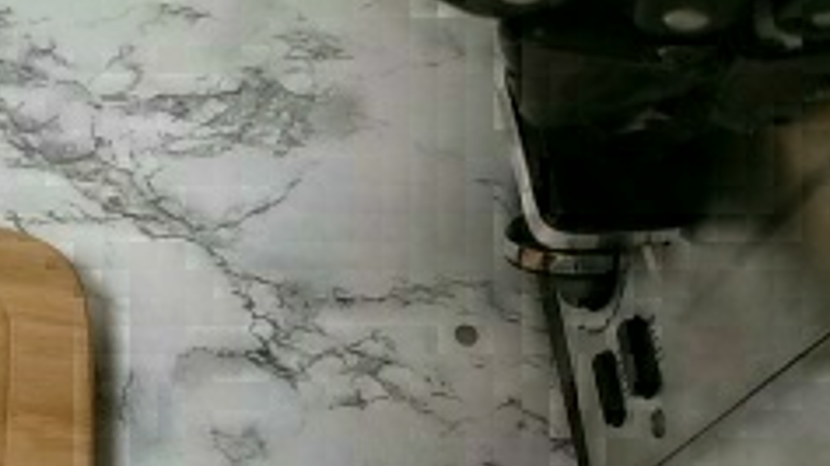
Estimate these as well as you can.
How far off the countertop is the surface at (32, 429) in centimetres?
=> 1.9
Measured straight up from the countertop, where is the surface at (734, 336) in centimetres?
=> 9.4
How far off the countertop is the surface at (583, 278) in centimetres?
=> 5.3
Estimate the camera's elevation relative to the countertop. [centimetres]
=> 24.2
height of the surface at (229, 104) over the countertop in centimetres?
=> 0.0
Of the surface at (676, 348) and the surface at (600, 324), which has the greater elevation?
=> surface at (676, 348)
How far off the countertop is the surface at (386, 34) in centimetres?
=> 0.0
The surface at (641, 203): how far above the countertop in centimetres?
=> 9.1
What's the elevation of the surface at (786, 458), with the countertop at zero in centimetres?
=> 9.2
